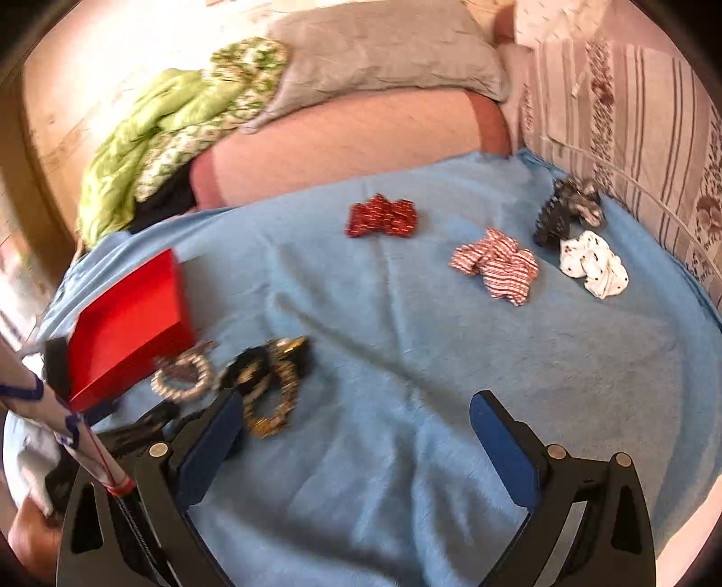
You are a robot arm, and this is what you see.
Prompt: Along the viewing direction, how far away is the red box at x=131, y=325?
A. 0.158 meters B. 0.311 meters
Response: B

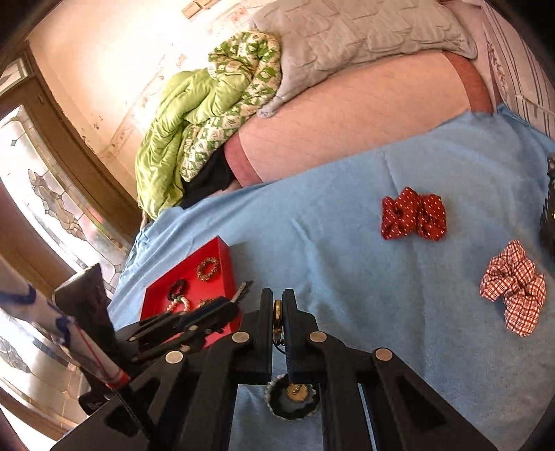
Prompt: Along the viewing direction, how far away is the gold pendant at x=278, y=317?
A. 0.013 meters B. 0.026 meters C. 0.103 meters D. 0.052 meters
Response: C

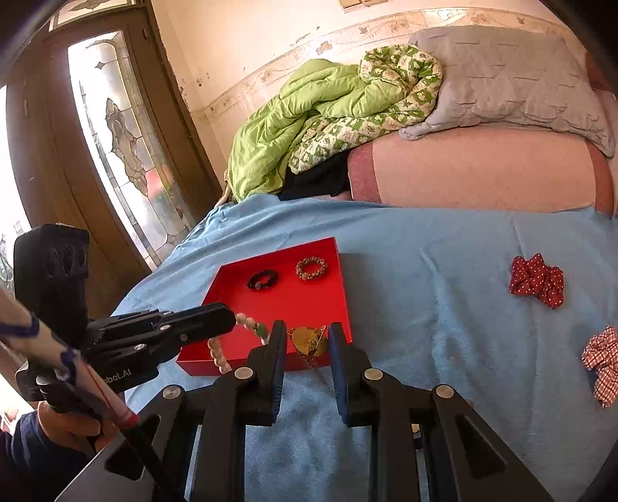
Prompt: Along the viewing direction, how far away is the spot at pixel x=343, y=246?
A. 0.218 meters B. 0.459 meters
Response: B

